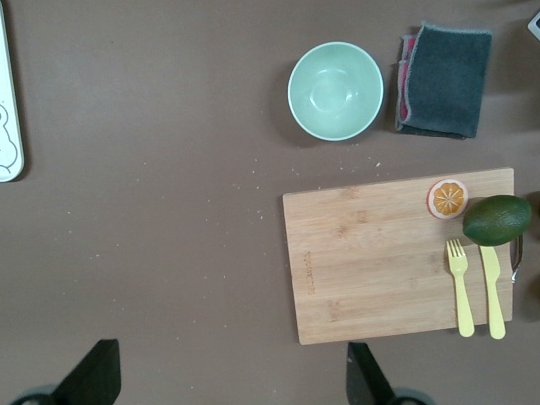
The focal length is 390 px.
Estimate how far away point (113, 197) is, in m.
0.57
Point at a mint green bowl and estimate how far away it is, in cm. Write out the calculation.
Pixel: (336, 88)
Edge pixels: (335, 42), (335, 140)
Apparent size = 140 − 42 = 98 px
Actual size ≈ 12.0 cm
Distance = focal length × actual size ÷ apparent size = 390 × 12.0 ÷ 98 = 47.8 cm
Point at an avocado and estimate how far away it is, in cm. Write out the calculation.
Pixel: (496, 219)
Edge pixels: (497, 195), (497, 245)
Apparent size = 245 − 195 = 50 px
Actual size ≈ 6.6 cm
Distance = focal length × actual size ÷ apparent size = 390 × 6.6 ÷ 50 = 51.5 cm
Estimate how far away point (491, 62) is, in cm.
52.4
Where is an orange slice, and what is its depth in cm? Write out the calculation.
Pixel: (447, 198)
Edge pixels: (427, 199), (467, 199)
Apparent size = 467 − 427 = 40 px
Actual size ≈ 5.7 cm
Distance = focal length × actual size ÷ apparent size = 390 × 5.7 ÷ 40 = 55.6 cm
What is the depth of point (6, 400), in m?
0.64
